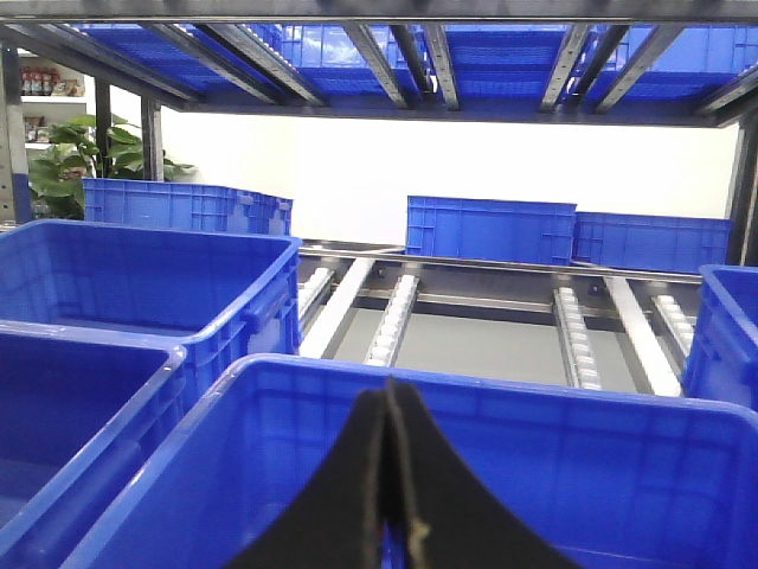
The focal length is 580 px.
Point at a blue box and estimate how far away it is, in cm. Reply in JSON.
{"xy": [493, 230], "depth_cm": 148.9}
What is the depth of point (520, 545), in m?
0.064
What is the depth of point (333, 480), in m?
0.080
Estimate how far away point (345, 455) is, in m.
0.086
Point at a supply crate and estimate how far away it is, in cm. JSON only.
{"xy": [628, 480], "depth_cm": 48.6}
